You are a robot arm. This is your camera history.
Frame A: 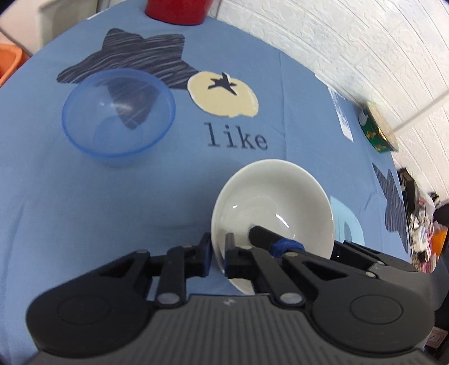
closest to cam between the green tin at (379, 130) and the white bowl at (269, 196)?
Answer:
The white bowl.
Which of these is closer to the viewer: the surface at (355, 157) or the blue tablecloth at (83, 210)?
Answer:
The blue tablecloth at (83, 210).
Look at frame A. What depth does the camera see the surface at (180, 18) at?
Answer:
0.296m.
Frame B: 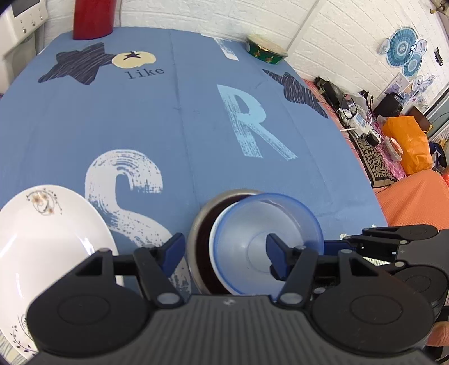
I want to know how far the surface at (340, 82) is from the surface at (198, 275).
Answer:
1.177m.
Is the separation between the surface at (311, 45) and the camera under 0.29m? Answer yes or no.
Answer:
No.
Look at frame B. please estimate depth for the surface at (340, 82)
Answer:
0.928m.
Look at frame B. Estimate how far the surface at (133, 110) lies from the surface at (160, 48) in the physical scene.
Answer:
0.278m.
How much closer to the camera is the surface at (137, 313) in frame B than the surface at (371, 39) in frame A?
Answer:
0.282m.
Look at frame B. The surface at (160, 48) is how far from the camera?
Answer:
0.437m.
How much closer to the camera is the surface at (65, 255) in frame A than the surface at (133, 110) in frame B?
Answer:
0.174m.
